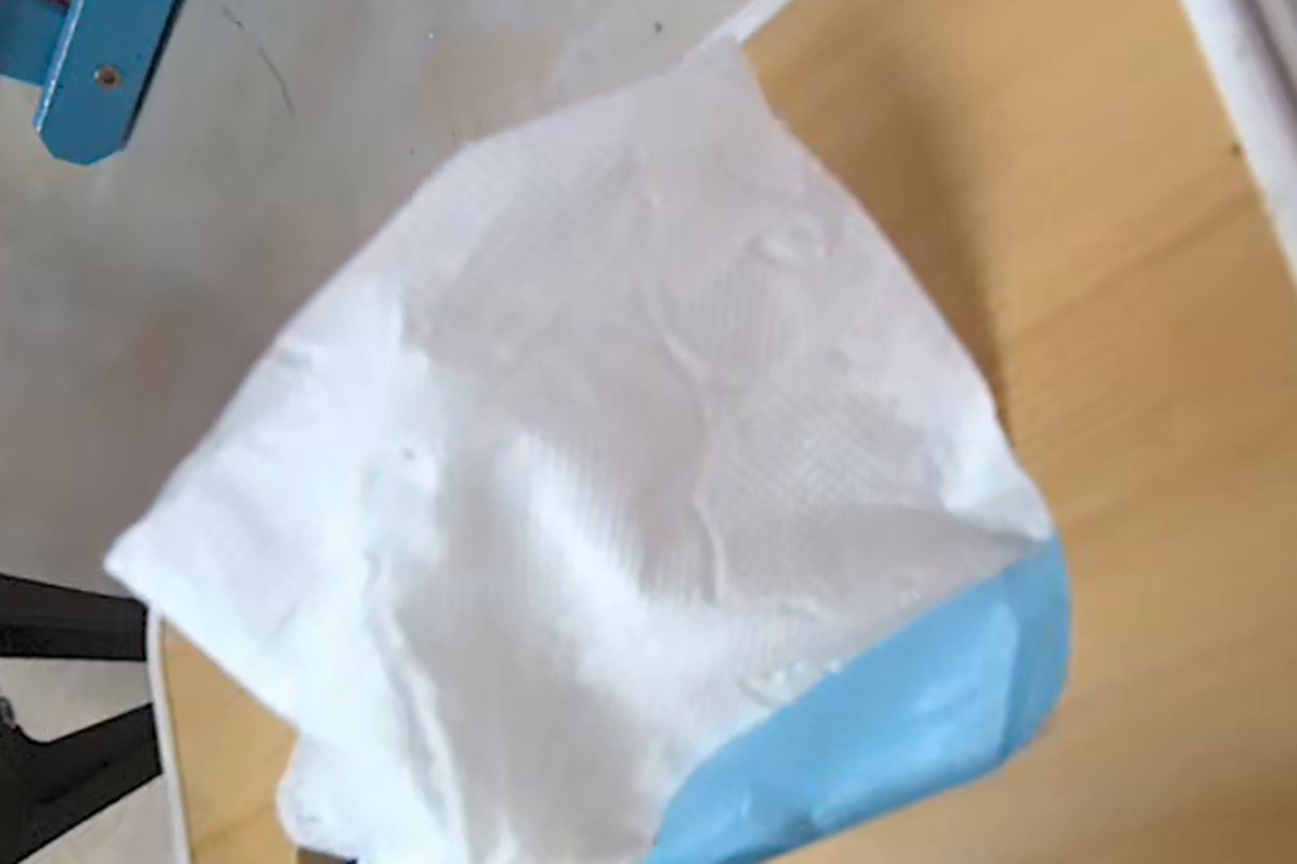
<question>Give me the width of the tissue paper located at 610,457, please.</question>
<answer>6.7 centimeters</answer>
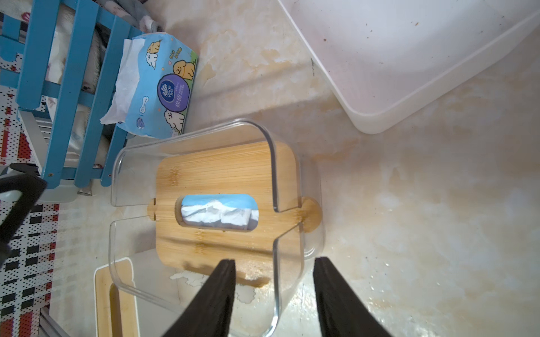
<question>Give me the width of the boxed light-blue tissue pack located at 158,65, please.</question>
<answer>11.7 centimeters</answer>
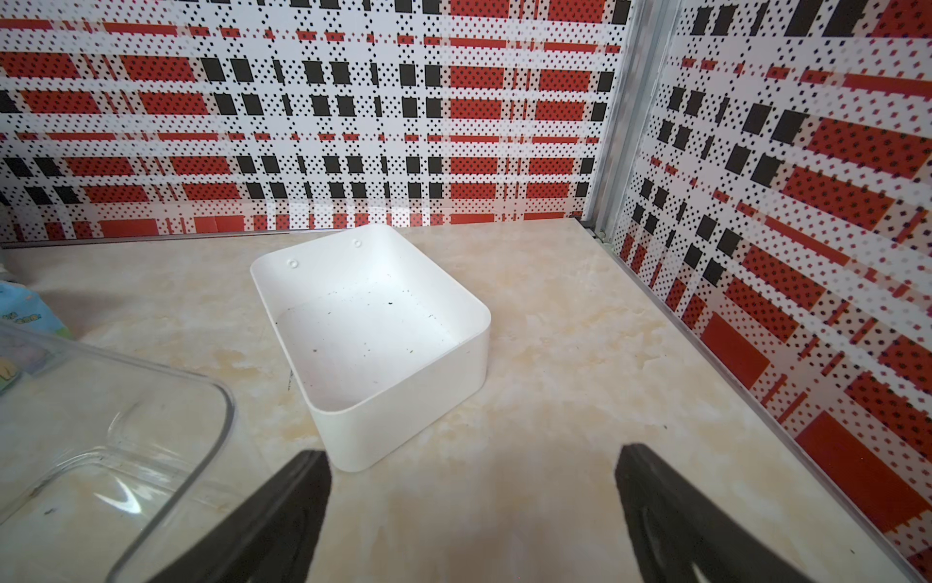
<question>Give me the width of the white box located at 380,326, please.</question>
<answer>15.4 centimeters</answer>
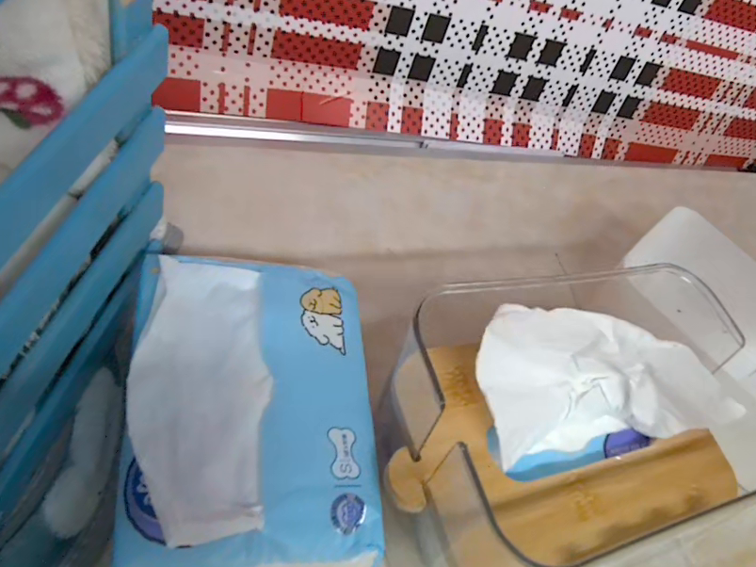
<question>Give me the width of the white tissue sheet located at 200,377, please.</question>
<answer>5.2 centimeters</answer>
